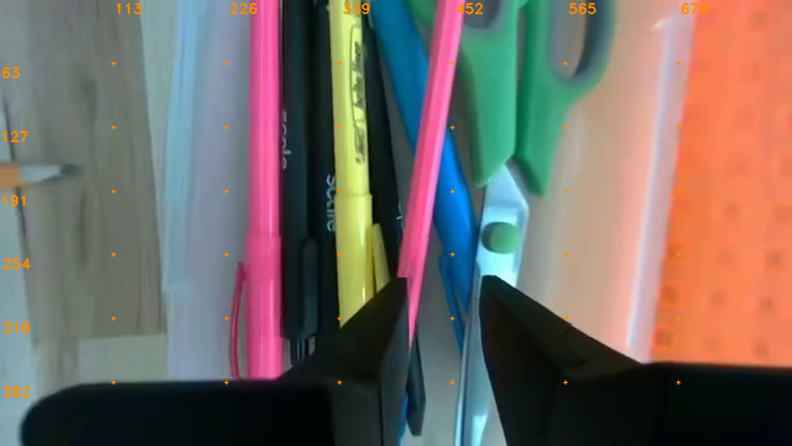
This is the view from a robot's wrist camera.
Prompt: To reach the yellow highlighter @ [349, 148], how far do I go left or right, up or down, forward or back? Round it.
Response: 3 cm left, 3 cm up and 2 cm forward in the gripper frame.

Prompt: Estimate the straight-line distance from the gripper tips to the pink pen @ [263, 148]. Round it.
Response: 7 cm, roughly.

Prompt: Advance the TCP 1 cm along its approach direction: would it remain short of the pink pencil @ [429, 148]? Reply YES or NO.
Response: YES.

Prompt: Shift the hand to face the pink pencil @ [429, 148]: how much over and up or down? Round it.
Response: The offset is 0 cm left and 3 cm up.

